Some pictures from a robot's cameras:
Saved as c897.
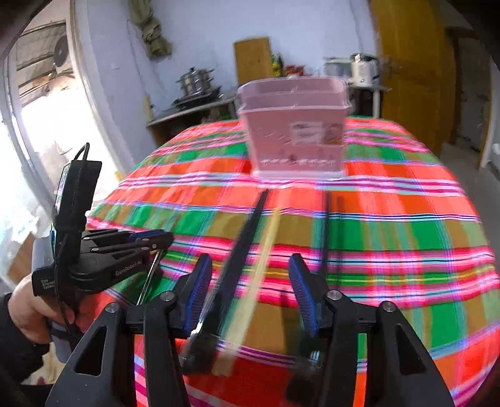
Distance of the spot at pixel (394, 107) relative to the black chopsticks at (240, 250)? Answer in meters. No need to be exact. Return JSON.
{"estimate_m": 1.66}

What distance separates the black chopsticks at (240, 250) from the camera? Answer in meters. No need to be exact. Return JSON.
{"estimate_m": 0.20}

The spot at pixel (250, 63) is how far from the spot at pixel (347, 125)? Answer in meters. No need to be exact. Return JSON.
{"estimate_m": 1.35}

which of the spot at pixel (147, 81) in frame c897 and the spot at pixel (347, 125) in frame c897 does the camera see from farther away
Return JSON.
{"estimate": "spot at pixel (147, 81) in frame c897"}

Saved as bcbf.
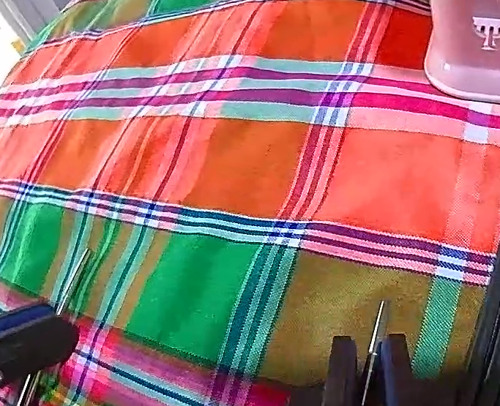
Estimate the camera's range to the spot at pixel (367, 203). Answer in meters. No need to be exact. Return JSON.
{"estimate_m": 0.15}

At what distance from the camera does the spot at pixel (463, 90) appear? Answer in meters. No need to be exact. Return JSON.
{"estimate_m": 0.16}

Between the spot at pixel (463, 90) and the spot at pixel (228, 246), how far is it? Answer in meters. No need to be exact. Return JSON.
{"estimate_m": 0.11}

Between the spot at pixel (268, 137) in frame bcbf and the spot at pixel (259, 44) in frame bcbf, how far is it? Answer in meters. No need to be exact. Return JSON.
{"estimate_m": 0.07}

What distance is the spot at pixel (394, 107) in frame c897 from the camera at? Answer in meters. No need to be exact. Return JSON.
{"estimate_m": 1.02}

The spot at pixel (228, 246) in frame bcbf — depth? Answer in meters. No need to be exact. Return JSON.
{"estimate_m": 0.16}

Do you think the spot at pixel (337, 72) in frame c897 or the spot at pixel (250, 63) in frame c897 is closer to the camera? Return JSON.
{"estimate": "spot at pixel (337, 72) in frame c897"}

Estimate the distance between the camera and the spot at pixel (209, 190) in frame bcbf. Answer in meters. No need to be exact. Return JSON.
{"estimate_m": 0.18}

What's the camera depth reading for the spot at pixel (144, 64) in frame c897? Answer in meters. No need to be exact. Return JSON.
{"estimate_m": 1.08}

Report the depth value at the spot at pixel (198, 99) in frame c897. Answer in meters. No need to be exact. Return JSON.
{"estimate_m": 1.19}

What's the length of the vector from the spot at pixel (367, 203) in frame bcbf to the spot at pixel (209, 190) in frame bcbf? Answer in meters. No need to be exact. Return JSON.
{"estimate_m": 0.06}

